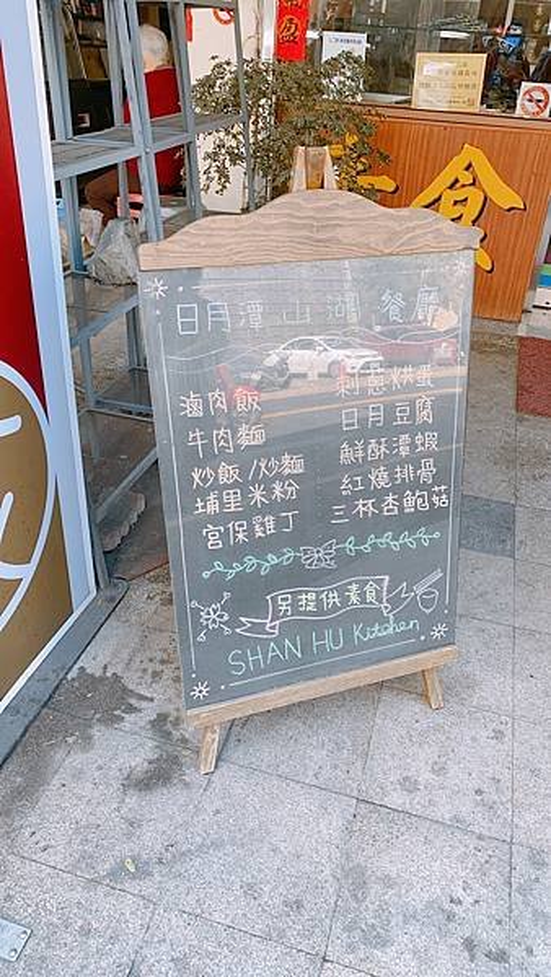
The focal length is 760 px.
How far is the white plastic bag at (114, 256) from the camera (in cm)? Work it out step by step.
Edges: (117, 218), (117, 286)
Real size ≈ 24.7 cm
Size in pixels = 286 - 218 = 68 px
Depth = focal length * real size / size in pixels = 760 * 24.7 / 68 = 276.1 cm
